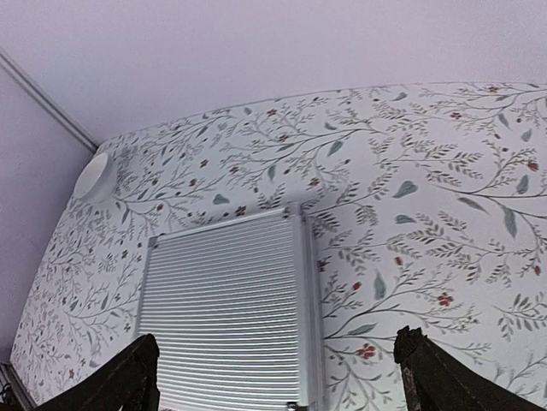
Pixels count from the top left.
Please tell me the depth of the surface at (x=125, y=145) as seen from the camera. Round it.
Approximately 68 cm
In this picture, how far from the camera is the surface at (x=385, y=35)? Round it.
Approximately 34 cm
farther from camera: the surface at (x=247, y=73) than the surface at (x=453, y=39)?
Yes
Estimate how far from the lens the surface at (x=408, y=13) is. Round it.
Approximately 30 cm
How far away from the viewer does the surface at (x=120, y=218) sit? Round it.
Approximately 52 cm
